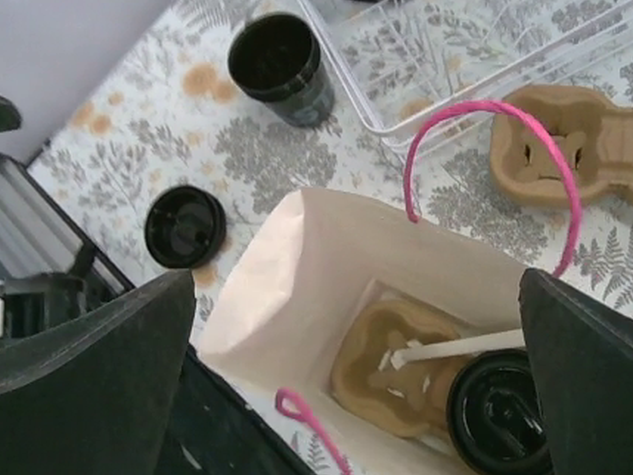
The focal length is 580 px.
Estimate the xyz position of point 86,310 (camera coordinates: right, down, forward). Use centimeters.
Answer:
(-22.1, 7.0, 57.9)

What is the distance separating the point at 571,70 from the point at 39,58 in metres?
0.619

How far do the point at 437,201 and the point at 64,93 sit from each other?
1.696 feet

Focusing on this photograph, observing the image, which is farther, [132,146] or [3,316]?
[132,146]

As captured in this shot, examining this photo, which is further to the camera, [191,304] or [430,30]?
[430,30]

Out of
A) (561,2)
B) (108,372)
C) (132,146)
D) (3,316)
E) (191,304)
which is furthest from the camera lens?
(132,146)

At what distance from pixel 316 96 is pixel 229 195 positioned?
0.504 ft

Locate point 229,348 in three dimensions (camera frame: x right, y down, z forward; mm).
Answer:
(-47, 60, 324)

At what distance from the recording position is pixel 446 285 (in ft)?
1.320

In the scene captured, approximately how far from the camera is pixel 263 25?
55.9 cm

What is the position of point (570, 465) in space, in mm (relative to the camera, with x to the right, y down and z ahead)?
(50, 45, 113)

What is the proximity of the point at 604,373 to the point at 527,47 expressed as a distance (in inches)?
21.98

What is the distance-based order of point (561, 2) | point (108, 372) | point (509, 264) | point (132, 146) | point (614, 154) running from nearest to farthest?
1. point (108, 372)
2. point (509, 264)
3. point (614, 154)
4. point (561, 2)
5. point (132, 146)

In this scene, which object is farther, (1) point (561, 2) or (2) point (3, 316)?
(1) point (561, 2)

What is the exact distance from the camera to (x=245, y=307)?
0.329 metres

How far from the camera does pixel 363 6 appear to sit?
0.655 meters

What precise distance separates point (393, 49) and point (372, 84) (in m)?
0.048

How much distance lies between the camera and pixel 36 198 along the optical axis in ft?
2.443

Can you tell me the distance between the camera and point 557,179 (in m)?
0.507

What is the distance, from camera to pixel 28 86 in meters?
0.733

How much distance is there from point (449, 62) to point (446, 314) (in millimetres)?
276

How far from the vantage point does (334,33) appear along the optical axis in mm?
661

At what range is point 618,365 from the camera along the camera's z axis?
0.295 ft
